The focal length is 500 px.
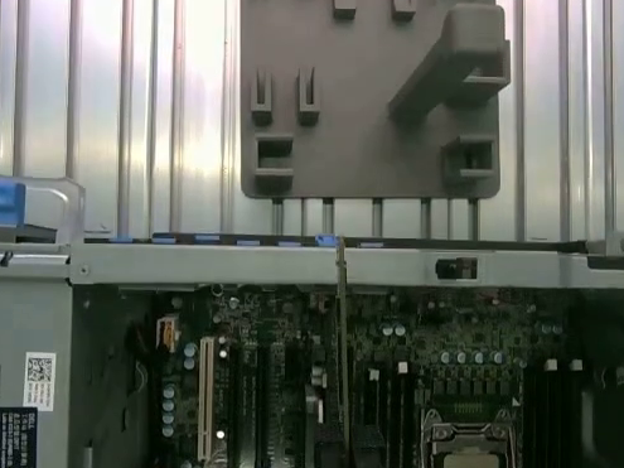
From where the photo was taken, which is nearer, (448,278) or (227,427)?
(448,278)

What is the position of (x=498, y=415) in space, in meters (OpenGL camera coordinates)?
(0.144, -0.140, -0.377)

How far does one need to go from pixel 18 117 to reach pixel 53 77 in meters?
0.041

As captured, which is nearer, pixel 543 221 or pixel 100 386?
pixel 100 386

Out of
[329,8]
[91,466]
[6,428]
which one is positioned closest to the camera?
[6,428]

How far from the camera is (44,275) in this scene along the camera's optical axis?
8.45 inches

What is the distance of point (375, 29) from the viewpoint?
1.323 ft

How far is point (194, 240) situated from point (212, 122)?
0.096 m

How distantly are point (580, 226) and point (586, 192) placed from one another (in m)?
0.029

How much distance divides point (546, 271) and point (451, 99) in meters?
0.207

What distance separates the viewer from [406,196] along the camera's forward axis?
398mm

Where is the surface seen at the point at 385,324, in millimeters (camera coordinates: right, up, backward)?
(55, -68, -374)

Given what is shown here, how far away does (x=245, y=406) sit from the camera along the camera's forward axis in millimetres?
363

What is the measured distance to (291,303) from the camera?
37.2cm

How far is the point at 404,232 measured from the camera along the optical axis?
40.1 centimetres

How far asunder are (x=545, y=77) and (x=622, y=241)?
215 millimetres

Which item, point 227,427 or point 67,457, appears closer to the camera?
point 67,457

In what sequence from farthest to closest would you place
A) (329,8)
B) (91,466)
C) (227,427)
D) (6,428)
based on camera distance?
(329,8)
(227,427)
(91,466)
(6,428)

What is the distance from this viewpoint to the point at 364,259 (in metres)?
0.226

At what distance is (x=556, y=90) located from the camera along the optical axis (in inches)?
16.54

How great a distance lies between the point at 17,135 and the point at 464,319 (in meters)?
0.370

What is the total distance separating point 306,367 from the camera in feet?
1.205

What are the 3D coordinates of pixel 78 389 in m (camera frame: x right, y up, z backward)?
(-0.108, -0.072, -0.227)
